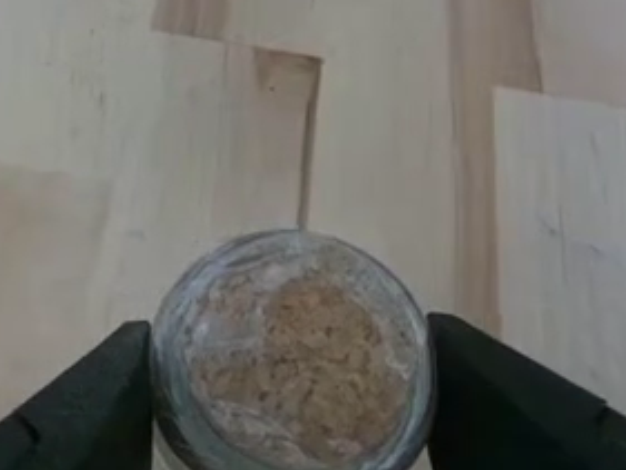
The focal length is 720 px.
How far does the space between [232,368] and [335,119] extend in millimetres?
100

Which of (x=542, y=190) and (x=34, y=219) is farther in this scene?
(x=542, y=190)

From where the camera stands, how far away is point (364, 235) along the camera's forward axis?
0.164 metres

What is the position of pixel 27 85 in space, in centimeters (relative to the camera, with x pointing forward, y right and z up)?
(16.2, -6.7, 3.5)

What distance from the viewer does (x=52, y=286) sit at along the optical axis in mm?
144

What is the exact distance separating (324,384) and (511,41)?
5.42 inches

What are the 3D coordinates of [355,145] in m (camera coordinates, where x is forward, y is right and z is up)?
(0.173, 0.009, 0.021)

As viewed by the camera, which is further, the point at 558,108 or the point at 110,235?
the point at 558,108

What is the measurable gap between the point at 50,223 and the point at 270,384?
8.4 centimetres

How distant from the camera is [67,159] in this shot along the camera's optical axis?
0.156 meters

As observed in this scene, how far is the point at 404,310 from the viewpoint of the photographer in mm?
94

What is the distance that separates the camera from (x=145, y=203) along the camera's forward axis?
15.6 cm

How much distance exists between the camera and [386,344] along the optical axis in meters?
0.090

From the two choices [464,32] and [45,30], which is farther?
[464,32]

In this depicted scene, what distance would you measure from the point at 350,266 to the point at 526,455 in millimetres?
32

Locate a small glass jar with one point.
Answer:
[290, 368]

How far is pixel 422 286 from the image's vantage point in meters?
0.162

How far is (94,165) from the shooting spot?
6.19 inches
